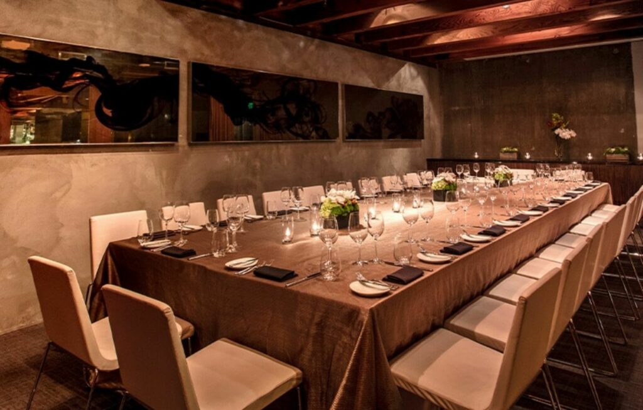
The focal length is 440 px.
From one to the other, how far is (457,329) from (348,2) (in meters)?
4.25

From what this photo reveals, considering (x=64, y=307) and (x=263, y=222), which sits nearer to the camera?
(x=64, y=307)

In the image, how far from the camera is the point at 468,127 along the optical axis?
29.7 ft

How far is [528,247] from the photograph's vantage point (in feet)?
10.4

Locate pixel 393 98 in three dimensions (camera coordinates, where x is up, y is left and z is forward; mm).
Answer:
(1831, -1240, 7586)

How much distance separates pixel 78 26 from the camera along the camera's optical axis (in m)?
3.73

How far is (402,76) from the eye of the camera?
796 cm

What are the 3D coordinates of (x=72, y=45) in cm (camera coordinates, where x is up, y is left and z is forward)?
(133, 208, 367)

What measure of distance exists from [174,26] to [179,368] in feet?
13.1

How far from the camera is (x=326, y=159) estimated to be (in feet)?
20.8

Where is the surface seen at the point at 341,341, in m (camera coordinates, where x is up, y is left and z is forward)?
(-0.49, -0.07, 1.58)

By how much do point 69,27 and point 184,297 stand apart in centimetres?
279

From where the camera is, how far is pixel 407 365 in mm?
1702

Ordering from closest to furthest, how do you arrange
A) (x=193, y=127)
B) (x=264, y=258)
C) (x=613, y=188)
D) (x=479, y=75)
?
(x=264, y=258), (x=193, y=127), (x=613, y=188), (x=479, y=75)

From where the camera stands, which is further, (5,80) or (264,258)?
(5,80)

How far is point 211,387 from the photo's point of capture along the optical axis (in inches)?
64.2

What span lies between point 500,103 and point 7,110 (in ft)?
26.6

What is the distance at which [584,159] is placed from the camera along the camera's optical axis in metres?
7.79

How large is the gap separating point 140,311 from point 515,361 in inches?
48.7

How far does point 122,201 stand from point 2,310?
126 cm

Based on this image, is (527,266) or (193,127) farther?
(193,127)

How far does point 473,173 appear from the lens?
8.25 m

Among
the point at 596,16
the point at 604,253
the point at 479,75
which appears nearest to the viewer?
the point at 604,253
